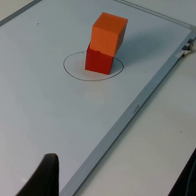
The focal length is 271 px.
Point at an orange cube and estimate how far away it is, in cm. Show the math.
Location: (107, 32)
Endpoints: (101, 53), (113, 14)
Size in pixels = √((113 − 101)² + (53 − 14)²) = 41 px
Physical size ≈ 7.0 cm
Distance = focal length × physical size / size in pixels = 271 × 7.0 / 41 = 46.3 cm
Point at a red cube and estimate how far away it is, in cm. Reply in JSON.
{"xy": [99, 62], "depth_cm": 51.7}
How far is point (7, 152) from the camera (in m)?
0.423
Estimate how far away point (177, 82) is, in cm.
53.0
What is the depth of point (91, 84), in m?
0.520
